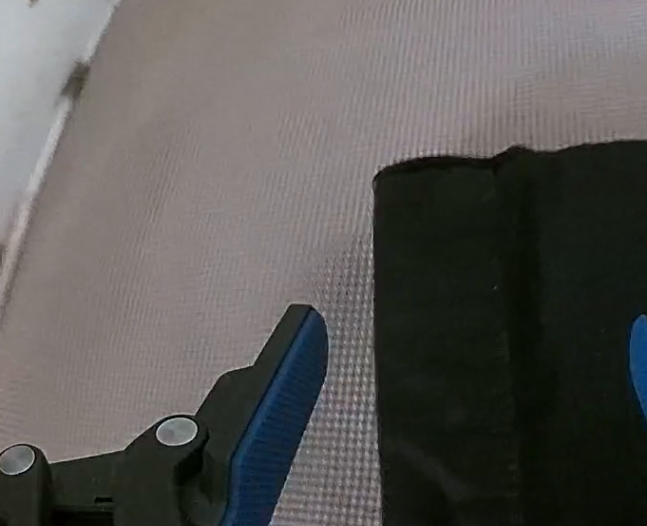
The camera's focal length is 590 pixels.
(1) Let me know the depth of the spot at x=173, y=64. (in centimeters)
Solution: I'd estimate 29.9 centimeters.
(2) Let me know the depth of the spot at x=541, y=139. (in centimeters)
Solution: I'd estimate 21.7 centimeters.
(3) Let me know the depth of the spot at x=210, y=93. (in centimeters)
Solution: I'd estimate 28.1 centimeters.
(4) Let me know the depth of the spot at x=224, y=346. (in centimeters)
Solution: I'd estimate 22.5 centimeters.
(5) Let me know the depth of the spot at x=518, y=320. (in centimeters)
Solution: I'd estimate 15.1 centimeters.
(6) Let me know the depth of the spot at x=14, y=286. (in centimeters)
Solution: I'd estimate 27.2 centimeters.
